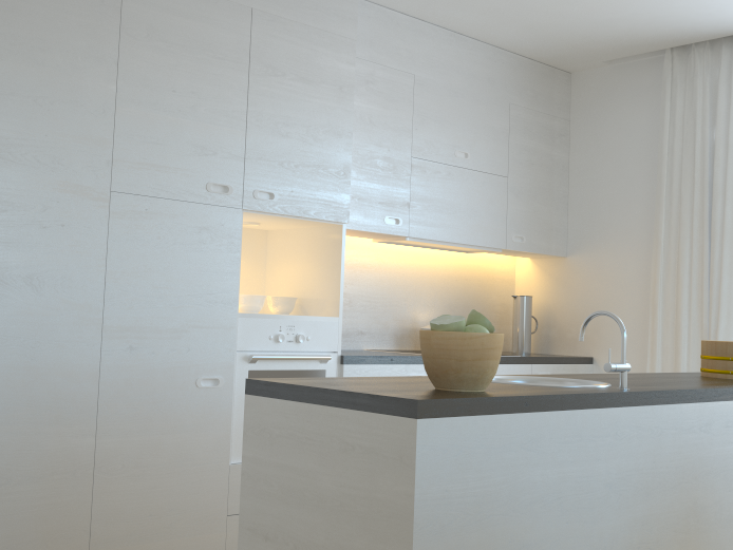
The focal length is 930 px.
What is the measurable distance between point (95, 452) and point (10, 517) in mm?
365

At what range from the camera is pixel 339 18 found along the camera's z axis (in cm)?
423

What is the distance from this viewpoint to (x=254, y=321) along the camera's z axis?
154 inches

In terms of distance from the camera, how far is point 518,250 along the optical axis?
17.9 feet

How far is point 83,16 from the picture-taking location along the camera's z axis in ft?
11.0

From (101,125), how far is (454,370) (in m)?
1.86

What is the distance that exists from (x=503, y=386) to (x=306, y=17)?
224cm

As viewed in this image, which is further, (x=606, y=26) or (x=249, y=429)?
(x=606, y=26)

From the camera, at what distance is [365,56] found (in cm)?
462

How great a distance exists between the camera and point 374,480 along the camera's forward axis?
202 centimetres

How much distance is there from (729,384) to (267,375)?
1.82 metres

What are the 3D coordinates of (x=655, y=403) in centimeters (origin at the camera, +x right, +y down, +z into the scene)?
(79, 35, 260)

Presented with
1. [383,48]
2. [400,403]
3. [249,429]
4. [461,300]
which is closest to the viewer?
[400,403]

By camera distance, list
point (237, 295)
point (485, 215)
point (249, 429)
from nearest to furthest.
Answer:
point (249, 429)
point (237, 295)
point (485, 215)

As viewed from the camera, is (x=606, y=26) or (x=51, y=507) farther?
(x=606, y=26)

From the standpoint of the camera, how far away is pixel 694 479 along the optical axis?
108 inches

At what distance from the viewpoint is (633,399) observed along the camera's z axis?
2518 mm

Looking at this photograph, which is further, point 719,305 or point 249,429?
point 719,305

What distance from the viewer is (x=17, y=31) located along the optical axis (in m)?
3.19

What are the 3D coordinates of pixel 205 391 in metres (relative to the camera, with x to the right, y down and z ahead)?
(-0.64, 0.46, 3.72)

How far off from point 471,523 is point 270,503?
1.67ft

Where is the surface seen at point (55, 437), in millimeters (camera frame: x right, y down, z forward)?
(-1096, 573, 3281)

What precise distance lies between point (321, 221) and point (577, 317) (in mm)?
2182
